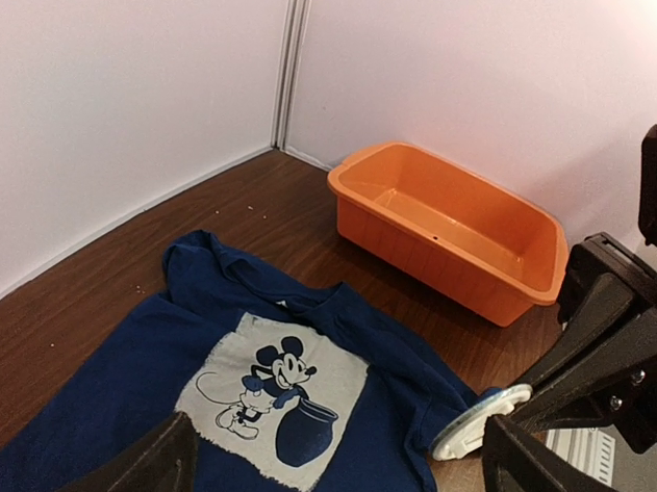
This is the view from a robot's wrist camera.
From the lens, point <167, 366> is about 13.7 inches away.
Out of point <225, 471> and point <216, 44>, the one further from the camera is point <216, 44>.
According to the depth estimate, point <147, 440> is 2.8 inches from the camera.
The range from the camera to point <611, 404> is 4.3 inches.
